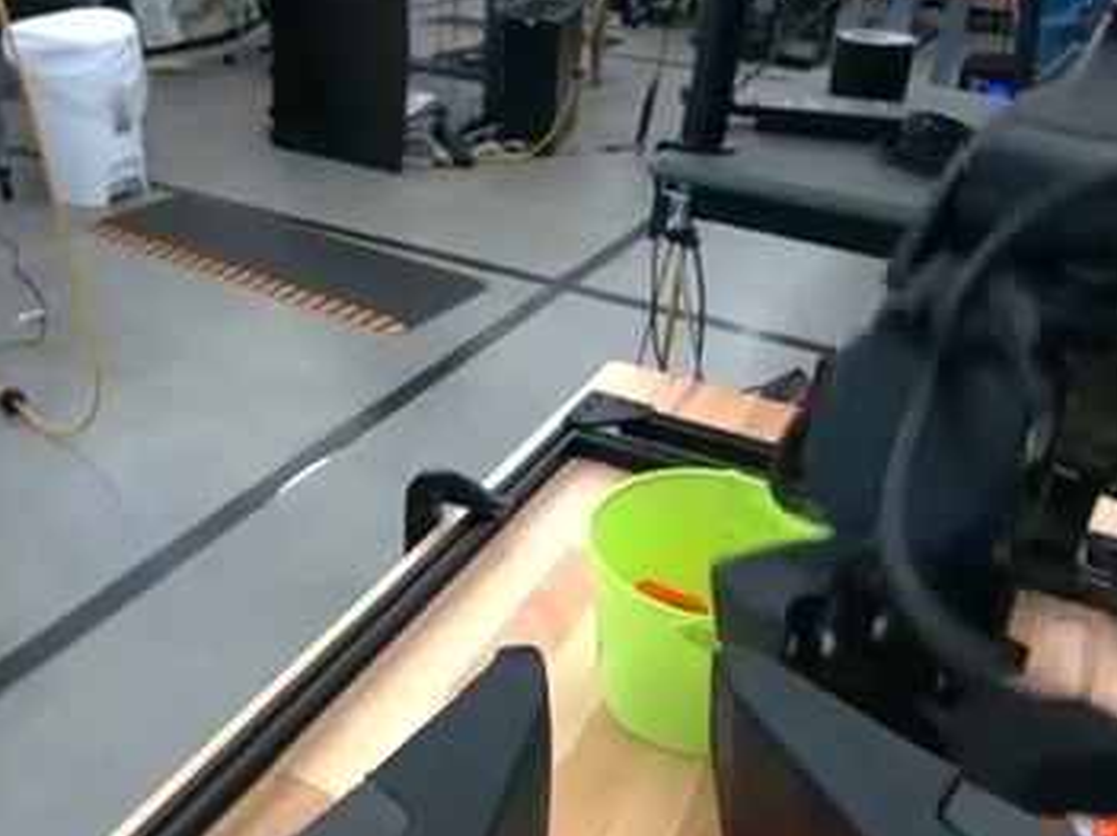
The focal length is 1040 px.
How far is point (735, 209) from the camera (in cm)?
109.5
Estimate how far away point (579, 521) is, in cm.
79.3
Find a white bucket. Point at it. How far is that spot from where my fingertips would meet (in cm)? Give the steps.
Where the fingertips would meet: at (634, 691), depth ≈ 11.0 cm
White bucket: at (71, 49), depth ≈ 355.0 cm
Forward = object depth - fingertip depth = 355.0 - 11.0 = 344.0 cm
Right of the fingertips ≈ -162.7 cm
Down from the fingertips ≈ -161.5 cm
Distance = √(forward² + right² + down²) = √(344.0² + (-162.7)² + (-161.5)²) = 413.4 cm
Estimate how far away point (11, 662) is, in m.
1.86
